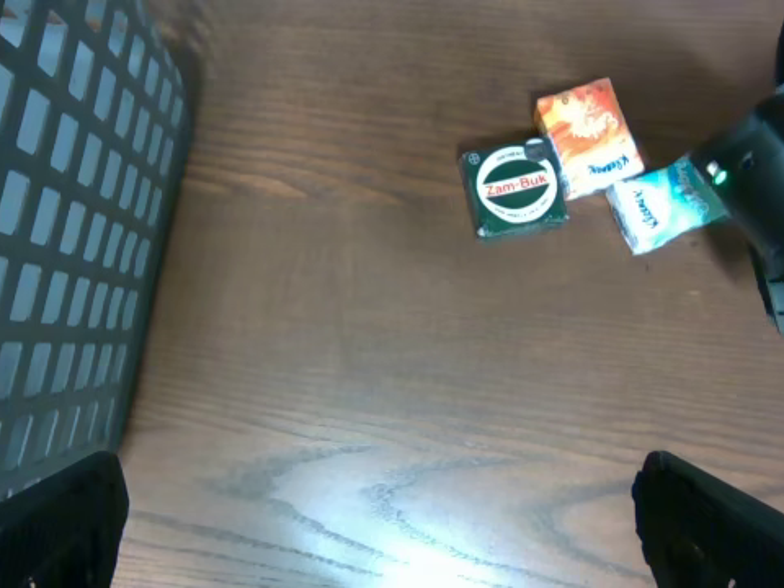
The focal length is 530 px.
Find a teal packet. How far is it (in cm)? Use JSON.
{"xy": [667, 203], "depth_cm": 35.5}
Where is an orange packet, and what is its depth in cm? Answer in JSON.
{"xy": [579, 115], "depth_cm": 37.2}
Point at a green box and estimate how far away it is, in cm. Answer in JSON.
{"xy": [510, 172], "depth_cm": 37.3}
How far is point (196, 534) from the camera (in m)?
0.381
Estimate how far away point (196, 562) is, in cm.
37.9
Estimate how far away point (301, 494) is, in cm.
38.0
